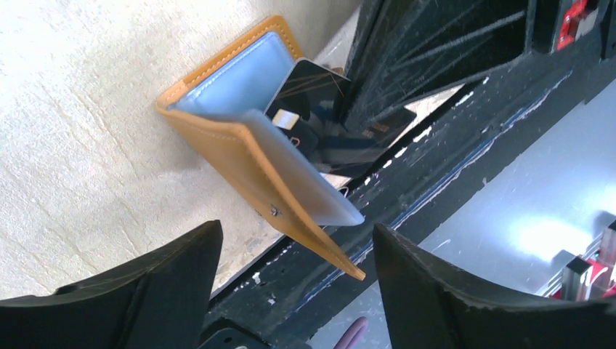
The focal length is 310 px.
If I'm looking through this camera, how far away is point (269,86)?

16.8 centimetres

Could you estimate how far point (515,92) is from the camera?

27.0 centimetres

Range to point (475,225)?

34.1 centimetres

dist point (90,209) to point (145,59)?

8.2 centimetres

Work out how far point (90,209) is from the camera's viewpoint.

15.9 centimetres

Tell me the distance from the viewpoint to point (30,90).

12.7 centimetres

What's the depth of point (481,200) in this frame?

32.2 centimetres

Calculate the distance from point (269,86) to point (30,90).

10.3 centimetres

